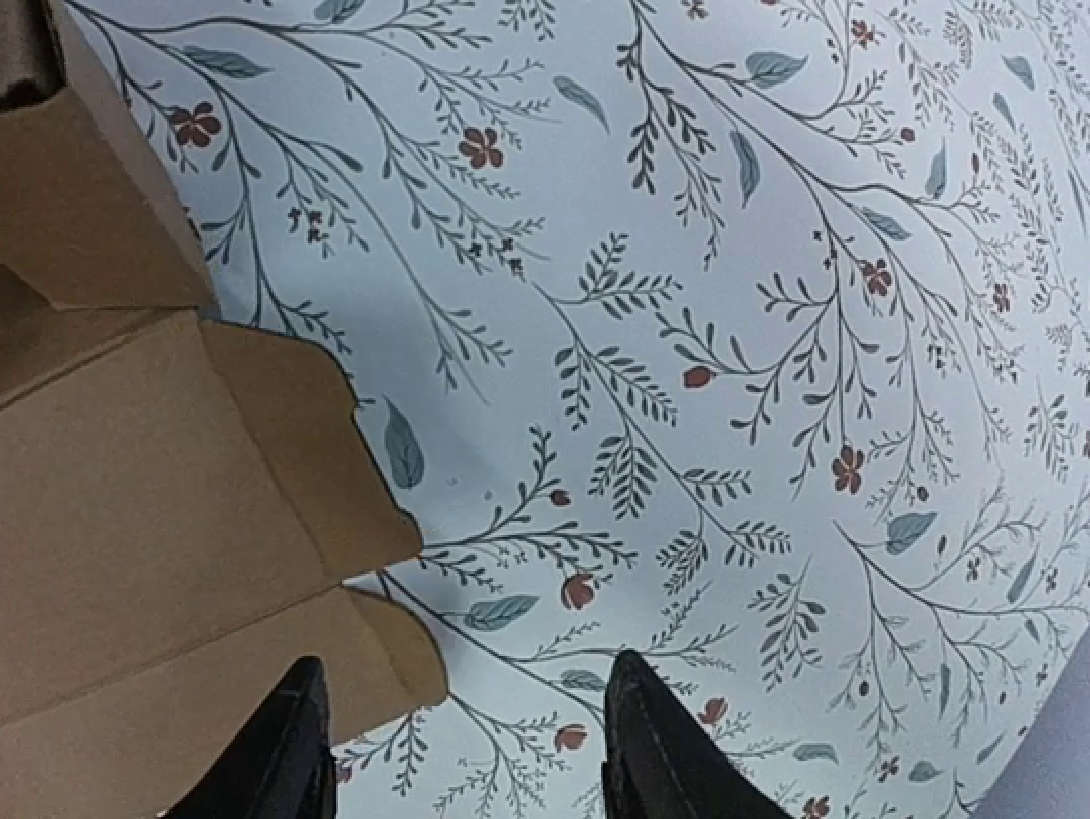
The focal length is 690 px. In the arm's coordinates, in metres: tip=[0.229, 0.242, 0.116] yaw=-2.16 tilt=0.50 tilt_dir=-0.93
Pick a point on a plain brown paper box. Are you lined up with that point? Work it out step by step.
Plain brown paper box: at (95, 502)
Going straight down, the gripper lands at: (398, 525)
Offset right in the picture ≈ -0.091 m
Offset up in the picture ≈ 0.009 m
Picture right, in the arm's axes = (cos(yaw), sin(yaw)) = (cos(-2.16), sin(-2.16)) = (-0.556, -0.831)
Picture up, in the arm's axes = (-sin(yaw), cos(yaw)) = (0.831, -0.556)
Move = offset right × picture right + offset up × picture up = -0.091 × (-0.556, -0.831) + 0.009 × (0.831, -0.556) = (0.058, 0.071) m
Target = tip + move = (0.229, 0.242) + (0.058, 0.071) = (0.287, 0.313) m
Length of the move = √(0.058² + 0.071²) = 0.092 m
Lined up (within 0.02 m)? 0.092 ≥ 0.02, so no
